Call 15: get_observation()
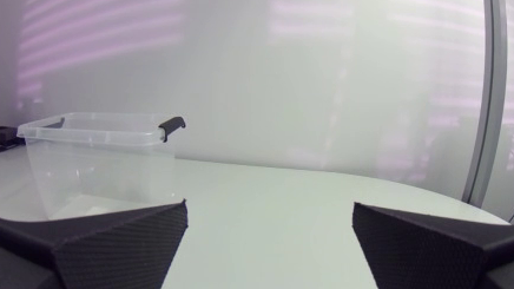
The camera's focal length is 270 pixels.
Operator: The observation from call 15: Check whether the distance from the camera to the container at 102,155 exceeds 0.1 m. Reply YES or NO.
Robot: YES.
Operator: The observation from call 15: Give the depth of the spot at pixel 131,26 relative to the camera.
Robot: 0.77 m.
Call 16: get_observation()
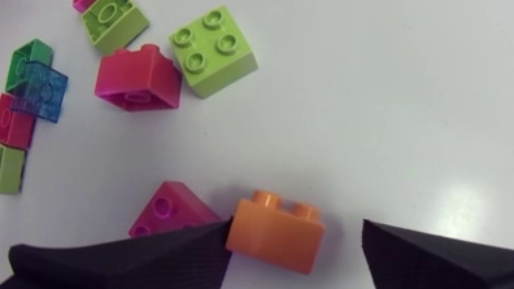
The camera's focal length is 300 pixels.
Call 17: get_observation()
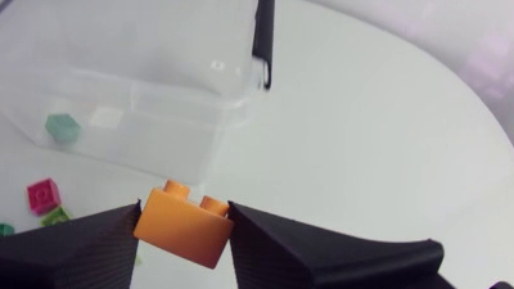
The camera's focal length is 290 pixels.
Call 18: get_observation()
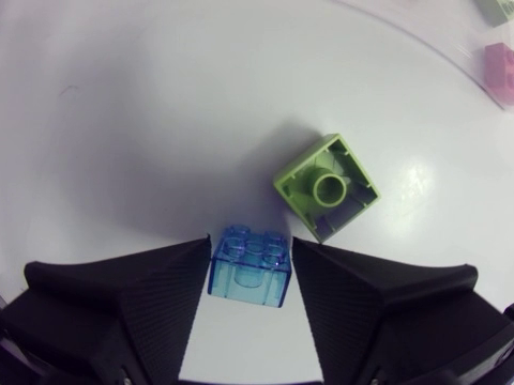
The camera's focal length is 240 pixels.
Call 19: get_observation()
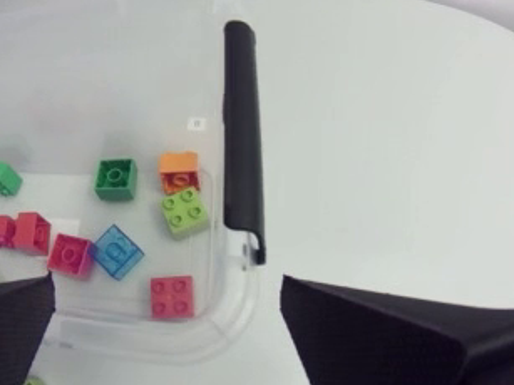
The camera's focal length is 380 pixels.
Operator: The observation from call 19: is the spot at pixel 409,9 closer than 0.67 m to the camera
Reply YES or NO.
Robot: YES.
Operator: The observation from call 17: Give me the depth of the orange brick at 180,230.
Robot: 0.09 m.
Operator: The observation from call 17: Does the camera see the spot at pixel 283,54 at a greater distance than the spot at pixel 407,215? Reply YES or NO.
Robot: YES.
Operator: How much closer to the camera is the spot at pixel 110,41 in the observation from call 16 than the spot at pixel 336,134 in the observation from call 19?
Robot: 0.22 m.
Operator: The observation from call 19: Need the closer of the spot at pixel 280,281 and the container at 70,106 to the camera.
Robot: The container at 70,106.
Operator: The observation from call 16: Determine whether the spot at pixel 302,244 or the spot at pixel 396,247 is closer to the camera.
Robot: The spot at pixel 396,247.
